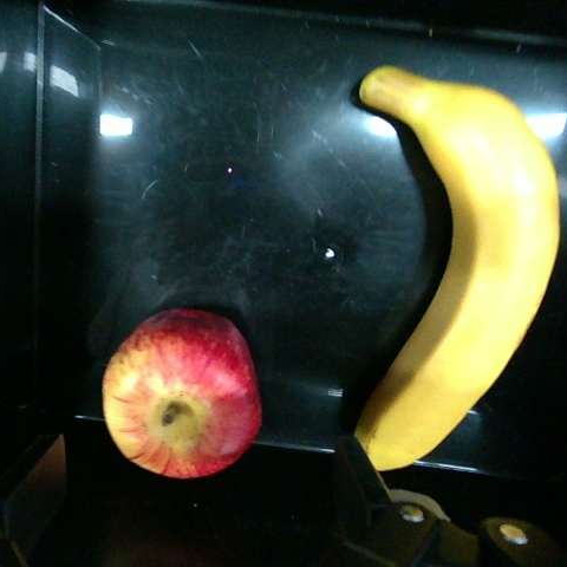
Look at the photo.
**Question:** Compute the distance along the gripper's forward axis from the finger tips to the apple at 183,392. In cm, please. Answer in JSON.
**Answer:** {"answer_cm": 2.1}

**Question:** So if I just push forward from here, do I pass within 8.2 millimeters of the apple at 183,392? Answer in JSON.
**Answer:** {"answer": false}

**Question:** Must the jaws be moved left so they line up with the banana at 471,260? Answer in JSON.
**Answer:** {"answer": false}

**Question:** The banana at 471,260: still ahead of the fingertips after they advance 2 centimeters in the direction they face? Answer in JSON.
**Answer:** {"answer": true}

